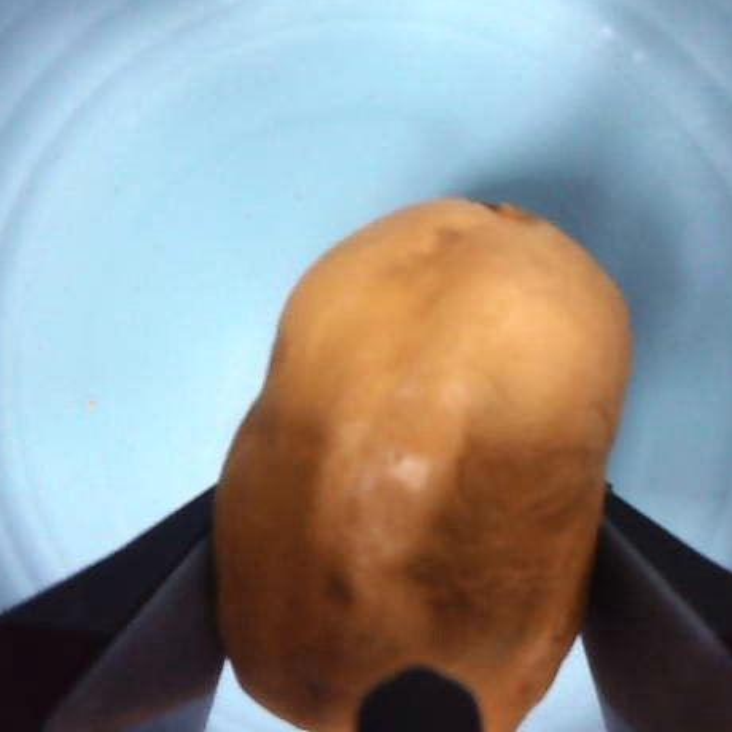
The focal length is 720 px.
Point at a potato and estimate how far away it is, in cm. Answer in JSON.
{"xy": [411, 494], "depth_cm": 8.1}
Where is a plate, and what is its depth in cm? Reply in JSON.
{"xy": [131, 147], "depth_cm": 14.1}
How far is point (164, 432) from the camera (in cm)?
15.1
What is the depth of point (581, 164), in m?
0.13
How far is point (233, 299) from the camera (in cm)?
14.6
